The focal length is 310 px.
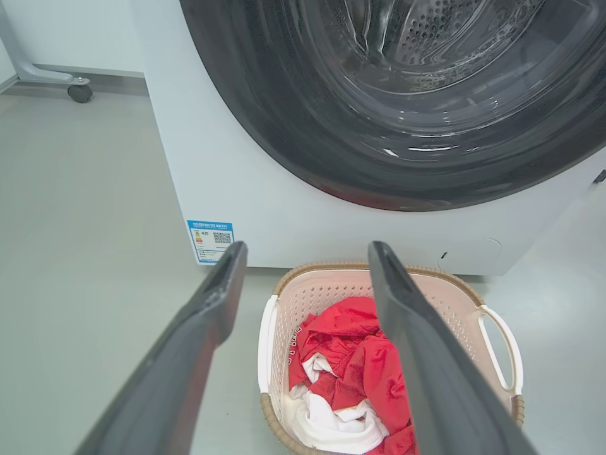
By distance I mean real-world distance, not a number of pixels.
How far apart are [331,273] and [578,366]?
0.525 metres

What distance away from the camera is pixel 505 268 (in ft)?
1.979

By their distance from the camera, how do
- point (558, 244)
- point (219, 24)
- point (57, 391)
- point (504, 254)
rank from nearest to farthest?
point (219, 24) → point (57, 391) → point (504, 254) → point (558, 244)

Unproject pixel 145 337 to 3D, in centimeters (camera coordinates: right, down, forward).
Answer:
(-25.3, 17.6, 48.2)

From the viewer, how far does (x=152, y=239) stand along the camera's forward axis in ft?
2.028

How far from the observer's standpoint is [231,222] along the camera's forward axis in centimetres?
47.2

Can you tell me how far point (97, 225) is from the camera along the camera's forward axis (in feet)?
2.051

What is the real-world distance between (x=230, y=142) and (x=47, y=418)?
44.6 centimetres

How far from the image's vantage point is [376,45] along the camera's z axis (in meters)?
0.332

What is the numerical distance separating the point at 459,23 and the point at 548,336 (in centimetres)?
60.1

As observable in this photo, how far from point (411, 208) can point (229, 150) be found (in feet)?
0.814

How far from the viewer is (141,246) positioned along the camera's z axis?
0.602 metres

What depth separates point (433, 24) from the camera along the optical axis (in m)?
0.325

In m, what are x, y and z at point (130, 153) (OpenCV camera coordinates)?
(-0.446, -0.190, 0.797)

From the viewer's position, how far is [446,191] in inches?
15.81

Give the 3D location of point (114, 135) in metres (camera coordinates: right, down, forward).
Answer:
(-0.519, -0.253, 0.848)

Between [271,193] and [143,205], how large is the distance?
0.394 m

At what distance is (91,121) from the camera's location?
34.63 inches

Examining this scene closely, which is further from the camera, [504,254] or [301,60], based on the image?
[504,254]

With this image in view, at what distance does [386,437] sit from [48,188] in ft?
2.702

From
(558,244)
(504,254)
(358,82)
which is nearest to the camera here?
(358,82)

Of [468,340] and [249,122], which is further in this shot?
[468,340]

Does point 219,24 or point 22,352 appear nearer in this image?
point 219,24
